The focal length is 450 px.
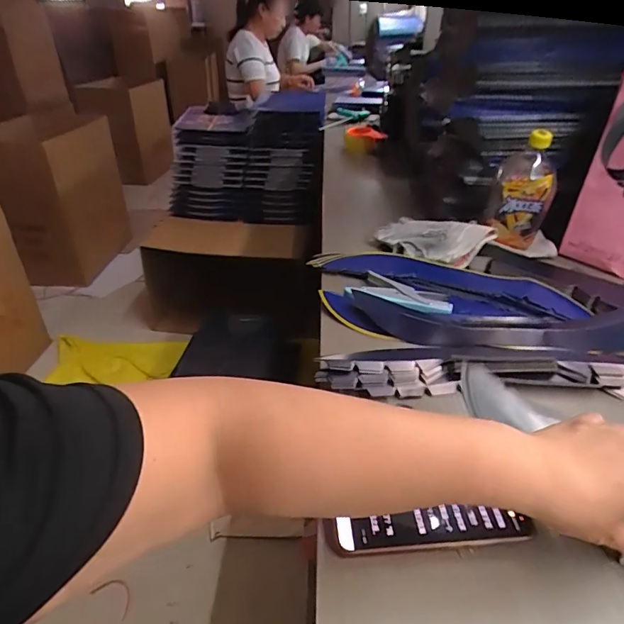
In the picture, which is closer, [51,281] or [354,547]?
[354,547]

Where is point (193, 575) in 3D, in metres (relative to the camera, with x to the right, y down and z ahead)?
(-0.286, 0.639, 1.089)

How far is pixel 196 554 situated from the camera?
112.2 cm

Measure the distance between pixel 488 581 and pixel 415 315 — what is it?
0.350m

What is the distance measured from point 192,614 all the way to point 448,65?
1.360 meters

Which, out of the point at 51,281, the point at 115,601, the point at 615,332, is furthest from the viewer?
the point at 51,281

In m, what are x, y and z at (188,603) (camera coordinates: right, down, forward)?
(-0.285, 0.670, 1.034)

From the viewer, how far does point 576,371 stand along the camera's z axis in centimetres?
52.0

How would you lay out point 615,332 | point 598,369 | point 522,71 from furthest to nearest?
point 522,71 → point 615,332 → point 598,369

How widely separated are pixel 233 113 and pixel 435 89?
1.355 meters

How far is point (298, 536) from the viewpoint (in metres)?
1.128

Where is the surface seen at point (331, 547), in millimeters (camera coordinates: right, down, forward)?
(16, 187, 357)

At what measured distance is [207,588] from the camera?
1.068 m

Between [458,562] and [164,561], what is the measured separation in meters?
0.989

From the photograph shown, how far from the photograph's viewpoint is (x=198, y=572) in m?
1.093

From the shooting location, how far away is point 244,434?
0.906 ft

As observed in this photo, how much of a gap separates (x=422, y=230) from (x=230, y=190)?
131.0 cm

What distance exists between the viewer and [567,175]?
788mm

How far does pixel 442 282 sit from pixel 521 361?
8.34 inches

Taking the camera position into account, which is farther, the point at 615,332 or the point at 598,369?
the point at 615,332

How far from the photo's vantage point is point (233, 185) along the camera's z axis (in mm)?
1954

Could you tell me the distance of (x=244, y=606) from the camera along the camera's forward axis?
1.025 m

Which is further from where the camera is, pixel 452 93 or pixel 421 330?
pixel 452 93
